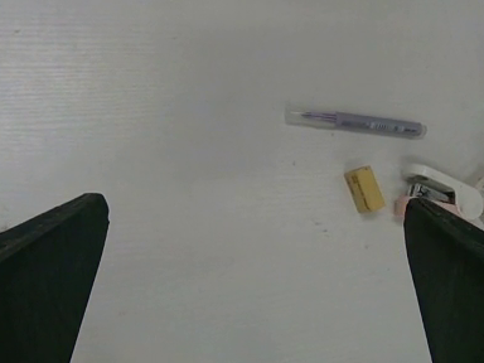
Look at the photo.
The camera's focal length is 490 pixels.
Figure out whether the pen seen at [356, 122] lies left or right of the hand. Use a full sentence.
With respect to the fingers, the pen seen at [356, 122] is located on the right.
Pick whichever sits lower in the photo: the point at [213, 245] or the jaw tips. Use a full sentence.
The point at [213, 245] is lower in the photo.
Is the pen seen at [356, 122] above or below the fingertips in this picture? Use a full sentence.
The pen seen at [356, 122] appears above the fingertips in the picture.
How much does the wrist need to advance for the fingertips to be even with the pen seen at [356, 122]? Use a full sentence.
Along the tool axis, the pen seen at [356, 122] sits beyond the tool tip by 17.4 centimeters.
